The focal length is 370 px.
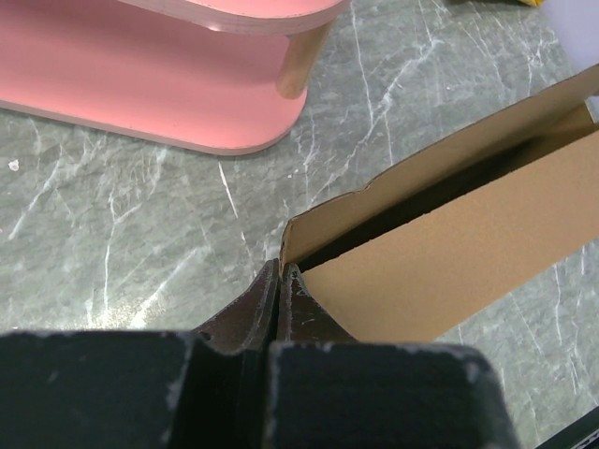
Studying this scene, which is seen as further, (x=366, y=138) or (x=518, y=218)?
(x=366, y=138)

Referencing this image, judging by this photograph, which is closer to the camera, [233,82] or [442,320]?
[442,320]

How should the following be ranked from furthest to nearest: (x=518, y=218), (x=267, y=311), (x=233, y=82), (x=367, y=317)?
1. (x=233, y=82)
2. (x=518, y=218)
3. (x=367, y=317)
4. (x=267, y=311)

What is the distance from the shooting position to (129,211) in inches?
13.59

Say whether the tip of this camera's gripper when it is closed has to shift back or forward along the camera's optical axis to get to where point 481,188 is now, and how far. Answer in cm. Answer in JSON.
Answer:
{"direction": "forward", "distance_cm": 5.4}

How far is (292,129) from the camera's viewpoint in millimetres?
417

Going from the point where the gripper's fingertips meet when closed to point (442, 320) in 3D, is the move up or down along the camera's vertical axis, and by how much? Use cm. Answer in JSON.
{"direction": "down", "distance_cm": 3.0}

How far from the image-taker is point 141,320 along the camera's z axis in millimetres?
323

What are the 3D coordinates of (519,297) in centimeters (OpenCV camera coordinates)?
(26.7, 8.6, 43.7)

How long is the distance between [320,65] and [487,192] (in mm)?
317

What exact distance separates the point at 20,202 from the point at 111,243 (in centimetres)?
8.6

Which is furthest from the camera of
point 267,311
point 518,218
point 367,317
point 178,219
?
point 178,219

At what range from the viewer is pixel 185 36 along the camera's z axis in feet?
1.241

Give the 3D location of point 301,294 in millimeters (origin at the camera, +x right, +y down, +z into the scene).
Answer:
(1, 19, 106)

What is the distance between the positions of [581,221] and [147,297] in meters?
0.334

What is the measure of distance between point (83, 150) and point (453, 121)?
440mm

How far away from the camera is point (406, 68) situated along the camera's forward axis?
489mm

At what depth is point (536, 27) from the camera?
591 millimetres

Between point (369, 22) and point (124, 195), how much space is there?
38.9 centimetres

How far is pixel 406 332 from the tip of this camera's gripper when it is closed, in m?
0.078

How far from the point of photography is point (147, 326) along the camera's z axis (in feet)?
1.060

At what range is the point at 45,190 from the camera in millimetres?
331

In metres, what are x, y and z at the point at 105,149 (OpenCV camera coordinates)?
(-0.188, -0.076, 0.355)

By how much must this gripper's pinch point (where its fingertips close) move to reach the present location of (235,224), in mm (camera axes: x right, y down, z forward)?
(-57, -20, 220)

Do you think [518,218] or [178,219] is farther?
[178,219]

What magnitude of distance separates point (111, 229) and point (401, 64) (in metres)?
0.410

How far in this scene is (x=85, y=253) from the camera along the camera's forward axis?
0.326 m
